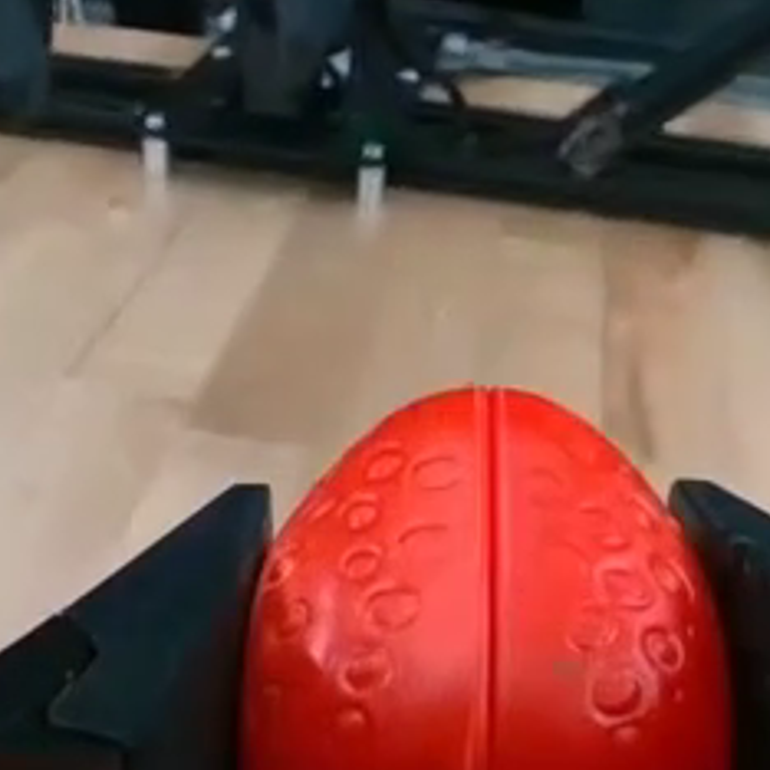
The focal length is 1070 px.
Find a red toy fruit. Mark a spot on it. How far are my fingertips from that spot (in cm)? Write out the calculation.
Where the fingertips would meet: pixel (477, 542), depth ~ 11.0 cm
Red toy fruit: pixel (488, 718), depth ~ 7.3 cm
Ahead = object depth - fingertip depth = 7.3 - 11.0 = -3.7 cm
Right of the fingertips ~ -0.3 cm
Down from the fingertips ~ 0.6 cm
Total distance = sqrt(ahead**2 + right**2 + down**2) = sqrt((-3.7)**2 + (-0.3)**2 + 0.6**2) = 3.8 cm
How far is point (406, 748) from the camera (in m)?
0.073
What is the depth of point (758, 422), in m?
0.384
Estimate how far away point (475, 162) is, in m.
0.514
